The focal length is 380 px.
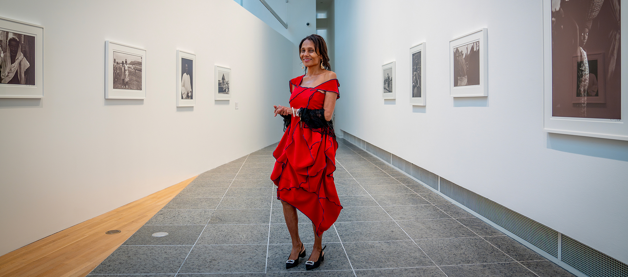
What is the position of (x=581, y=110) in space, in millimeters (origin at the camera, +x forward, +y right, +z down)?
(2652, 1862, -196)

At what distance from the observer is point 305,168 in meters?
2.91

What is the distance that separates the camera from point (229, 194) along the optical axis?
570 cm

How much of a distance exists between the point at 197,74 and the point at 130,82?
7.25 ft

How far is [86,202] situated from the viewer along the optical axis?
4.44m

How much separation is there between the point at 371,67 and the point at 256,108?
3.65 metres

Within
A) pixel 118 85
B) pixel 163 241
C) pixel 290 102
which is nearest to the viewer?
pixel 290 102

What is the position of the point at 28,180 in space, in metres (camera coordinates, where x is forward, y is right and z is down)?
(3.70, -2.77, 0.41)

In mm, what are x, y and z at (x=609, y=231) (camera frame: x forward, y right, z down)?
(2475, 1922, 606)

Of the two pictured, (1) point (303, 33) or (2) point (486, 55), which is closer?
(2) point (486, 55)

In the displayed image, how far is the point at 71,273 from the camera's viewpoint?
2984 millimetres

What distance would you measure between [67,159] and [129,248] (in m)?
1.46

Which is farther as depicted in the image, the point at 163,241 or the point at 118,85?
the point at 118,85

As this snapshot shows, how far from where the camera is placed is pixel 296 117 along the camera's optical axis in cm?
303

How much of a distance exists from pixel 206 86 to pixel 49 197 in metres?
4.33

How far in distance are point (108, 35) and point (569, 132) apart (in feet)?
16.7

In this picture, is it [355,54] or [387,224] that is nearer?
[387,224]

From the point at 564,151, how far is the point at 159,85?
214 inches

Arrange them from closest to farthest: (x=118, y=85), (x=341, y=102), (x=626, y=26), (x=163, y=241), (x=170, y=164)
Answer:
(x=626, y=26), (x=163, y=241), (x=118, y=85), (x=170, y=164), (x=341, y=102)

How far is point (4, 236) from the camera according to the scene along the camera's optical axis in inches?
133

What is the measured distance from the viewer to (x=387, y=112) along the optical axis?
310 inches

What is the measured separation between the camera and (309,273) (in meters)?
2.95

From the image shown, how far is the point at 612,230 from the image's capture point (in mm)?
2449
